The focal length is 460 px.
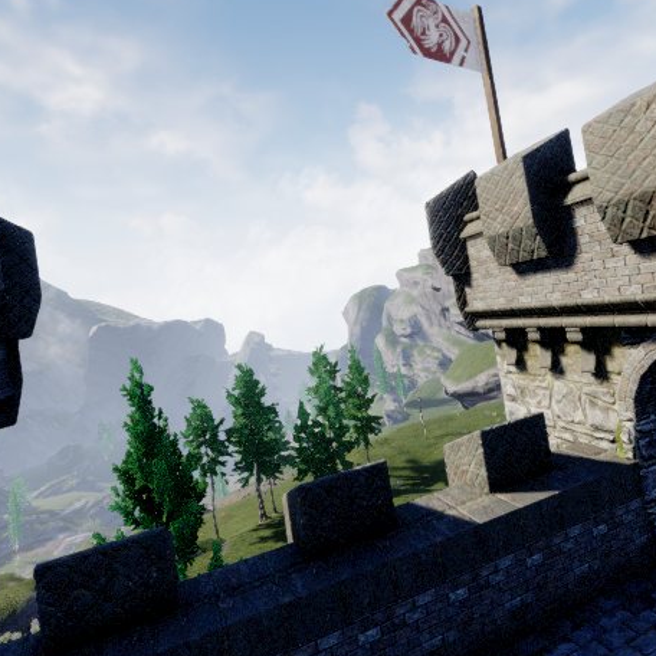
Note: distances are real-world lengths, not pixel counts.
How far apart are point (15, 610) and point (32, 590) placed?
4.48ft

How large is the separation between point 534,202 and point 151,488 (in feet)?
35.8

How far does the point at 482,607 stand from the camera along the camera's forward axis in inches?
261

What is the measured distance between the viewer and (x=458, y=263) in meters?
10.3

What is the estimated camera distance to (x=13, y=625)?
36.0 metres

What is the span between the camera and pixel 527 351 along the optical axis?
971 cm

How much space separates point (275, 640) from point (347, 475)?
1991 mm

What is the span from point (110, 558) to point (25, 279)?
15.7 ft

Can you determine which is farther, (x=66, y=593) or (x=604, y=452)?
(x=604, y=452)

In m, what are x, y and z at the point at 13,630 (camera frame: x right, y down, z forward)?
(-21.84, 20.86, 35.96)

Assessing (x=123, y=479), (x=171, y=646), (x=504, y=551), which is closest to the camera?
(x=171, y=646)

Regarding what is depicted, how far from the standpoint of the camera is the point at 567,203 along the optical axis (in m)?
7.33

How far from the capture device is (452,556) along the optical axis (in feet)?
21.2

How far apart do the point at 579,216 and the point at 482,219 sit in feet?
6.15

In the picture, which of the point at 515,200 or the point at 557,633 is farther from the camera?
the point at 515,200

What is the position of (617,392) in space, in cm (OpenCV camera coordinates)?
(496, 105, 775)

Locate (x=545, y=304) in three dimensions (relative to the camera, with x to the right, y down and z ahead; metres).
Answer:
(4.03, -0.47, 8.26)

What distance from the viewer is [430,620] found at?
6.36 meters

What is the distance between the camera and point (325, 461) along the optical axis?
4090 centimetres

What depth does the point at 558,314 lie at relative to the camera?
8225 millimetres

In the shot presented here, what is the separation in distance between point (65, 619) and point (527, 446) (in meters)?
6.63

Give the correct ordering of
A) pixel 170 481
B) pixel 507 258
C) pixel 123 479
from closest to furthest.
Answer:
pixel 507 258 → pixel 170 481 → pixel 123 479
